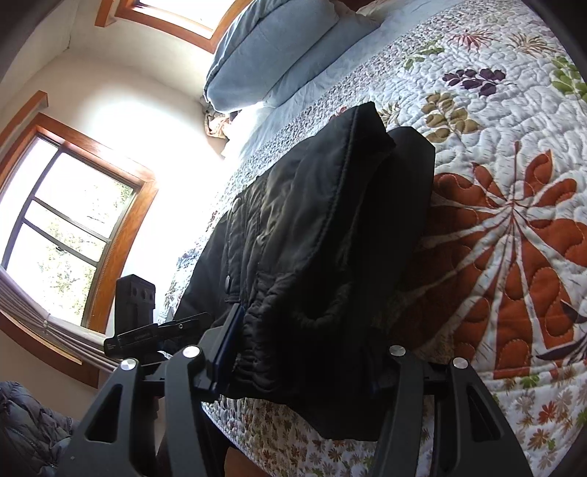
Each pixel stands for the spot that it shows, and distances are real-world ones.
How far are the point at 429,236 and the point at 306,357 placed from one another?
0.398 feet

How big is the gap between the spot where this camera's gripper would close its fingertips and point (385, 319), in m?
0.069

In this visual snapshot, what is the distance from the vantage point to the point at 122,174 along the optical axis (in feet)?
4.399

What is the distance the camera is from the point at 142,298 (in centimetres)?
21.8

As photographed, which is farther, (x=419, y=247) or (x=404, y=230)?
(x=419, y=247)

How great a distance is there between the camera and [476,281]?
0.103 m

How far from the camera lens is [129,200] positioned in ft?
4.604

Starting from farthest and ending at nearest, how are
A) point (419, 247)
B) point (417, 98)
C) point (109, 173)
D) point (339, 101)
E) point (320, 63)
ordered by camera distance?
point (109, 173)
point (320, 63)
point (339, 101)
point (417, 98)
point (419, 247)

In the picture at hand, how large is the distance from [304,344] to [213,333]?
42 mm

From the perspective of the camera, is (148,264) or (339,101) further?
(148,264)

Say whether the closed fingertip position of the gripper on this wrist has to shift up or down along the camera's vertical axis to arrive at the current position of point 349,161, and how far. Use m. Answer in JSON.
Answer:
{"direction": "up", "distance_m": 0.080}

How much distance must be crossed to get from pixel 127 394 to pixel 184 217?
1804 mm

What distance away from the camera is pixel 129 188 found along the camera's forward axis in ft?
4.691

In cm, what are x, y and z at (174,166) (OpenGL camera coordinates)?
(-100.5, 70.3, -162.4)

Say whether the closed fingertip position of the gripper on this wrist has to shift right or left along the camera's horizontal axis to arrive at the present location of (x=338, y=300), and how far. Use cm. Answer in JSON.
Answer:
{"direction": "right", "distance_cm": 1.9}

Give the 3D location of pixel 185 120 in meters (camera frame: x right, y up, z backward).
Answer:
(-1.046, 1.255, -1.750)

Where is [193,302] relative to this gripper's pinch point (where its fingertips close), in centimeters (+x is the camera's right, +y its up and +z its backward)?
(-12.2, -2.8, -12.2)

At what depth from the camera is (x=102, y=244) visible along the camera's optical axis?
1.226 metres

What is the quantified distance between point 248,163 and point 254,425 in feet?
2.590

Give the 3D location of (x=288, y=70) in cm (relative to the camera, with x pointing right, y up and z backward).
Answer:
(-1.8, 69.9, -67.3)

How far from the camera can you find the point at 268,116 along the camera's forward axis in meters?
0.939

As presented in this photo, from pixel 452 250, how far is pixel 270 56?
88.3 cm

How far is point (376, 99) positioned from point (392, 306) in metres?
0.325

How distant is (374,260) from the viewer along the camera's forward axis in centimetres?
11.2

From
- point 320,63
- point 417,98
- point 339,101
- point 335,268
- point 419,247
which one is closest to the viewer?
point 335,268

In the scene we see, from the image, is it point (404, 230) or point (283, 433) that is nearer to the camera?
point (404, 230)

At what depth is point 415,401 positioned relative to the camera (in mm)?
51
